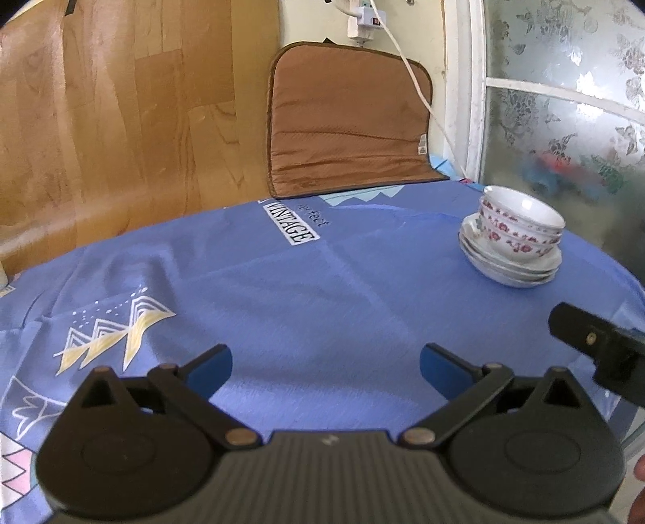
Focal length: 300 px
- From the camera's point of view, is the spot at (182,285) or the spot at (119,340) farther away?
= spot at (182,285)
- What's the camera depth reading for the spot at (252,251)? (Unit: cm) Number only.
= 33.5
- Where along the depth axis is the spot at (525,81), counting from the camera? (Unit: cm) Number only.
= 44.1
